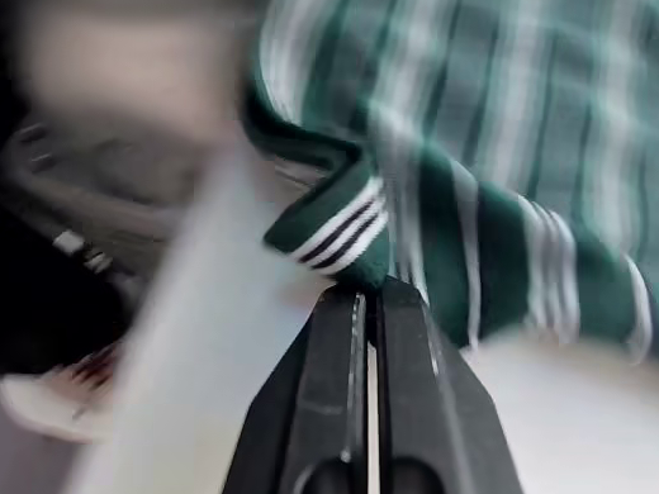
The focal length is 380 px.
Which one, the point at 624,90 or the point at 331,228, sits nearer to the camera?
the point at 331,228

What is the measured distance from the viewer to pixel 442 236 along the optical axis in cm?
11.5

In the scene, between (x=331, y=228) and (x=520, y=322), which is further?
(x=520, y=322)

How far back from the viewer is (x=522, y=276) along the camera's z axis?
110 mm

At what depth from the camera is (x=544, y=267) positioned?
109 mm

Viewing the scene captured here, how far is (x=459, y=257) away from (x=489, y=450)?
0.07 metres

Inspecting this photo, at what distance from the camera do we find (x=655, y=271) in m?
0.12

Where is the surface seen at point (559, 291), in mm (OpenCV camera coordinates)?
(68, 13, 109)

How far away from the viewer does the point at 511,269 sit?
0.364 feet

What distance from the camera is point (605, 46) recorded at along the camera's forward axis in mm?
152

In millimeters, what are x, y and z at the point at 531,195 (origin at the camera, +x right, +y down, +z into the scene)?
(66, -17, 123)

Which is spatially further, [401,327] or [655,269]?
[655,269]

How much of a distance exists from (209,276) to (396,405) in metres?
0.08

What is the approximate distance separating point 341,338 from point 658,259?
0.12 m

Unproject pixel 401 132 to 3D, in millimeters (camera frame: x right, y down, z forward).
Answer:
(23, -37, 126)

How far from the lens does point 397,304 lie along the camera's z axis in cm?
7.4

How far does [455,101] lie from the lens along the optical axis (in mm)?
138

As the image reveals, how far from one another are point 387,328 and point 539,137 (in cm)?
10.6

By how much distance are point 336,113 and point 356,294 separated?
7.4 centimetres

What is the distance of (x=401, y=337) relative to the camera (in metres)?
0.07

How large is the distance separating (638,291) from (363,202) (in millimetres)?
92
